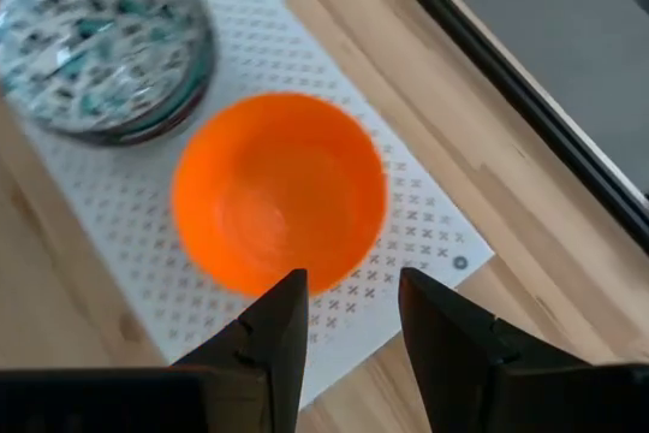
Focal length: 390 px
<question>What side-to-side motion aligns the claw with the orange bowls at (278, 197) in centimeters? Reply in plain English.</question>
<answer>3.9 cm to the left, approximately.</answer>
<question>Forward gap along the tool axis between gripper tips and the orange bowls in centimeters? Reply in plain English.</question>
<answer>14.5 cm forward.</answer>
